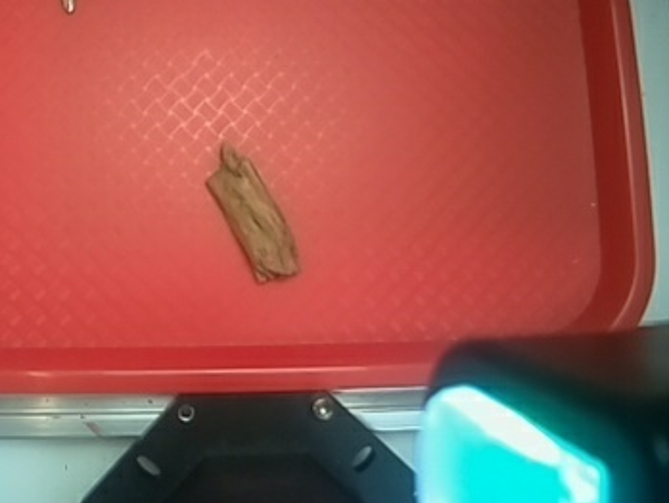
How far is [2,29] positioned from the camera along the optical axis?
0.27m

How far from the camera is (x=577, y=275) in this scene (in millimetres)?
326

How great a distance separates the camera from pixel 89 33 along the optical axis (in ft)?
0.91

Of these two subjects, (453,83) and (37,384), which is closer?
(37,384)

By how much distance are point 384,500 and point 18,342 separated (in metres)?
0.17

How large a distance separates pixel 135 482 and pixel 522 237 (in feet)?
0.69

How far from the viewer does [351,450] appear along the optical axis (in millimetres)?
282

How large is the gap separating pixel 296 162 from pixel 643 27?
0.19 meters

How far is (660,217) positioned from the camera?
13.39 inches

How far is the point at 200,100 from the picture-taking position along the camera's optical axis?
289 millimetres

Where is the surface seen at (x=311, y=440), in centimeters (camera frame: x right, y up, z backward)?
(-0.9, -8.2, -28.1)

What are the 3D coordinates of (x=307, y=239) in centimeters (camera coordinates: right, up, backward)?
(-1.2, 0.6, -29.9)

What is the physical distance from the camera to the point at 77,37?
10.88 inches

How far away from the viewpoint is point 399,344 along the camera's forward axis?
30.5 cm

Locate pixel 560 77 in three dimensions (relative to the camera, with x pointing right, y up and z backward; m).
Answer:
(0.111, 0.085, -0.328)

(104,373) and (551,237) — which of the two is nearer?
(104,373)

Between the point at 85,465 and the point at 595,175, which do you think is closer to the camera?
the point at 85,465

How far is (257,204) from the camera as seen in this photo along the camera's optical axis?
286 millimetres

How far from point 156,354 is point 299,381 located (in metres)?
0.07

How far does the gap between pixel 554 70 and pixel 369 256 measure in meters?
0.13
